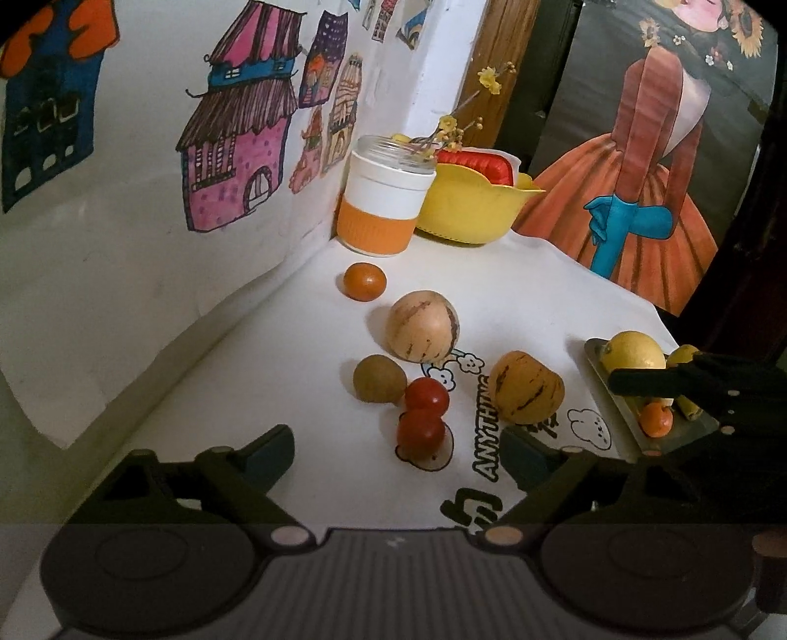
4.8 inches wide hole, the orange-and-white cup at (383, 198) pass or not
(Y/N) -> Y.
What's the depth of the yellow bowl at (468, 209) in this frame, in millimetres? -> About 383 millimetres from the camera.
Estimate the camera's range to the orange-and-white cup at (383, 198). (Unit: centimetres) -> Looks like 31.3 centimetres.
